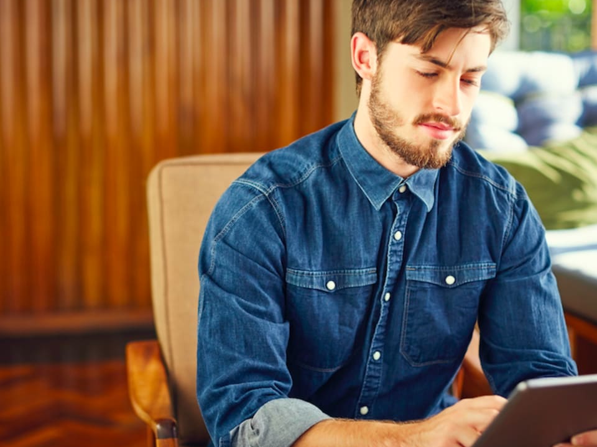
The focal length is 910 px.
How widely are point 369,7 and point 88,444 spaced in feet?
6.40

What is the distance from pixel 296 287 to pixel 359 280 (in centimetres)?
10

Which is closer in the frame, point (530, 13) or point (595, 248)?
point (595, 248)

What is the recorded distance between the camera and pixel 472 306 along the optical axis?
144 cm

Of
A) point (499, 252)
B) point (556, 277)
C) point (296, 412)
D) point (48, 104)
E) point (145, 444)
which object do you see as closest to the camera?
point (296, 412)

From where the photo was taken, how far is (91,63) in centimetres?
389

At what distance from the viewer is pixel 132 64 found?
391cm

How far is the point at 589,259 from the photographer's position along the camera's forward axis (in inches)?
91.8

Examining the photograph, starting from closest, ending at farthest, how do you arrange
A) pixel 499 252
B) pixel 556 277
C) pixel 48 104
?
pixel 499 252 < pixel 556 277 < pixel 48 104

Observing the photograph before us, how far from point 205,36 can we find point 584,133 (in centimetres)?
182

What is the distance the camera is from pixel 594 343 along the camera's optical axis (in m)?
2.58

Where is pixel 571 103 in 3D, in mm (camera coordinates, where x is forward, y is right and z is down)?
(2825, 853, -375)

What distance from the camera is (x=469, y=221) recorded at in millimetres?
1450

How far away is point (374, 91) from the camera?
138 centimetres

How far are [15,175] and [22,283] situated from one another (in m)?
0.47

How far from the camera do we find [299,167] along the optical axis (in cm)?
143

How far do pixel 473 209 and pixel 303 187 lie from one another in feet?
0.91

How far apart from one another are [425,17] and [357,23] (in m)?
0.16

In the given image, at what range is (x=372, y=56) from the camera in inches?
54.8

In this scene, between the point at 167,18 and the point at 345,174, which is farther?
the point at 167,18

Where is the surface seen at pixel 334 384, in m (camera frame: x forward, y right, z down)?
(1.43, 0.06, 0.25)

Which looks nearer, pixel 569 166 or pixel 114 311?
pixel 569 166

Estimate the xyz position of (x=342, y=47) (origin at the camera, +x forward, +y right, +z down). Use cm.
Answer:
(406, 20, -79)
